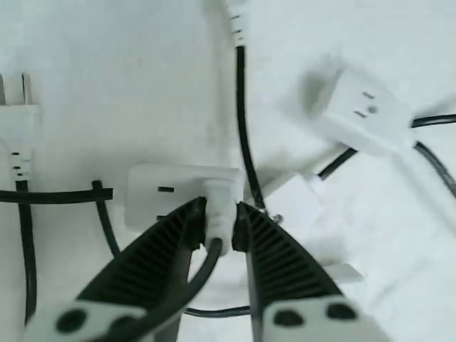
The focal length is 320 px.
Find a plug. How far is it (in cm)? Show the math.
Position in the image: (357, 112)
Edges: (320, 93), (412, 136)
Span in the image = √((412 - 320)² + (136 - 93)²) = 102 px
Physical span ≈ 5.2 cm
Distance from the camera = focal length × physical span / span in the image = 320 × 5.2 / 102 = 16.3 cm
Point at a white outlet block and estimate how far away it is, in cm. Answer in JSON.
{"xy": [159, 188], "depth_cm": 14.7}
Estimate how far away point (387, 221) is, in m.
0.194
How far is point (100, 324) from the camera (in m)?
0.071
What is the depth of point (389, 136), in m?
0.165
